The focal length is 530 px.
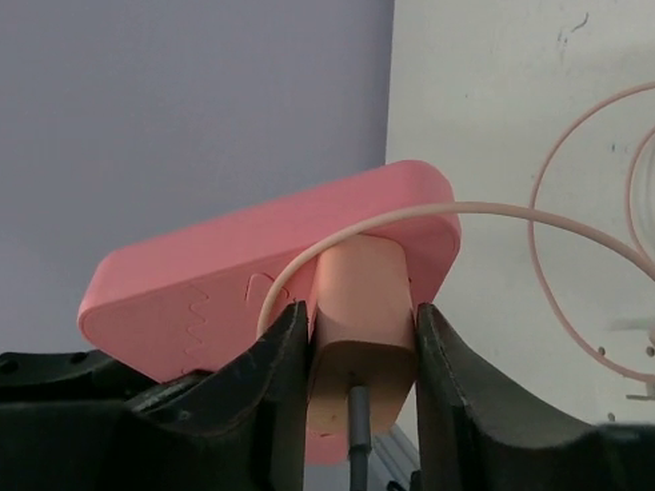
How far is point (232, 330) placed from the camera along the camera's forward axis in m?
0.181

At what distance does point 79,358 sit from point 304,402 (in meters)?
0.193

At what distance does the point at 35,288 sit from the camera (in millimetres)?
601

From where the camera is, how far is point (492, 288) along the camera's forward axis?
1.452 feet

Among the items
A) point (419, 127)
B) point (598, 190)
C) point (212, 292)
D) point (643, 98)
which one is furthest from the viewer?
point (419, 127)

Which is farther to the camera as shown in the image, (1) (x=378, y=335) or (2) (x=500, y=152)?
(2) (x=500, y=152)

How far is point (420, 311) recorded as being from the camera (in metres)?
0.133

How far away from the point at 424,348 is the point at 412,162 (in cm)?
8.1

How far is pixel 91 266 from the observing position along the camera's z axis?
0.614 metres

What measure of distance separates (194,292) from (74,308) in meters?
0.515

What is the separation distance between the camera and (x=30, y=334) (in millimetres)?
607

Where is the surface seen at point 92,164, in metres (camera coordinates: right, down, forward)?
(-0.255, -0.088, 0.594)

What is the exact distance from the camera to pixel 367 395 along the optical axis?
13.0 cm

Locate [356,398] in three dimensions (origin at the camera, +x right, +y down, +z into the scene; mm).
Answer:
(7, 38, 129)

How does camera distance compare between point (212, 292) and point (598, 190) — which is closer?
point (212, 292)

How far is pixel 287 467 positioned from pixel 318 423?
0.205 ft

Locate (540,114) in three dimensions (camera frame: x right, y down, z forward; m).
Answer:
(0.159, -0.098, 0.379)

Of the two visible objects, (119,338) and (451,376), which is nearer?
(451,376)

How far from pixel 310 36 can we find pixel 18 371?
1.665ft

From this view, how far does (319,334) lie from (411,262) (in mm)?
50

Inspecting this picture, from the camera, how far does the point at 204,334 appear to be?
7.16 inches

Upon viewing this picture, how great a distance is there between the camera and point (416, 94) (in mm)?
569

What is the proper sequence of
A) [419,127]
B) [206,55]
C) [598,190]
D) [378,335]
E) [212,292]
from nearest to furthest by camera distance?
[378,335] < [212,292] < [598,190] < [419,127] < [206,55]
